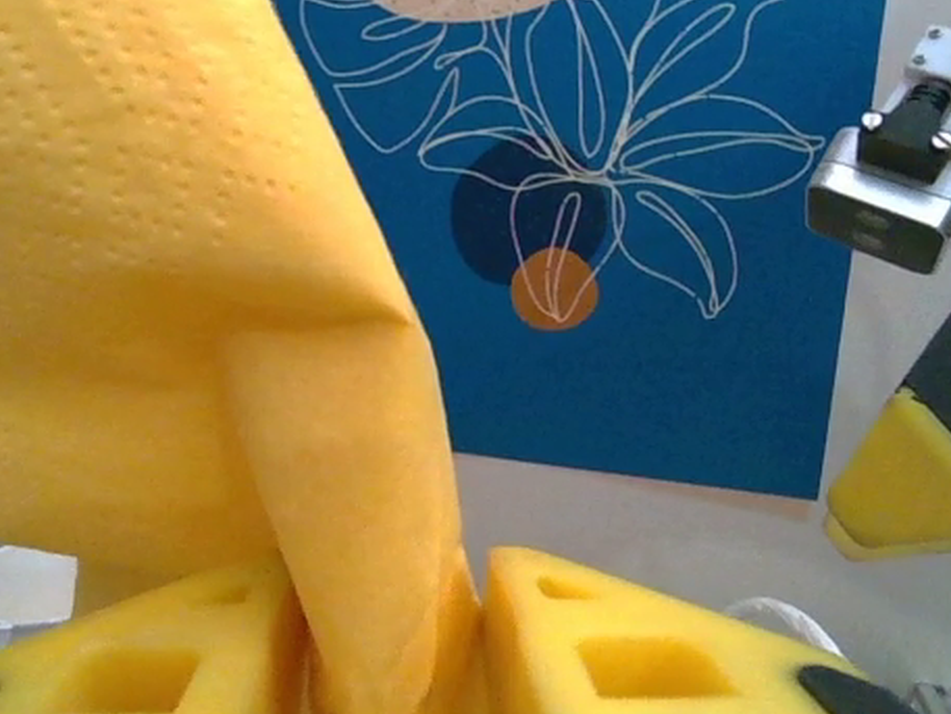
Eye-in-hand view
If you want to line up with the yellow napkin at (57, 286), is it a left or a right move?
left
